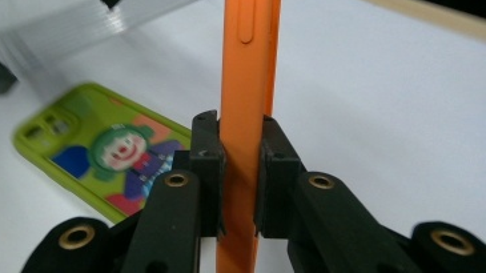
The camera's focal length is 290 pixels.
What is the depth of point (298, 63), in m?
0.267
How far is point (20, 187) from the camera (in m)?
0.189
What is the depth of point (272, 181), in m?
0.073
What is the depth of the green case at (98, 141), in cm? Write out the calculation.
Real size ≈ 7.6 cm
Endpoints: (67, 187), (129, 99)
Size in pixels = √((129 − 67)² + (187 − 99)²) = 108 px
Depth = focal length × real size ÷ size in pixels = 290 × 7.6 ÷ 108 = 20.4 cm
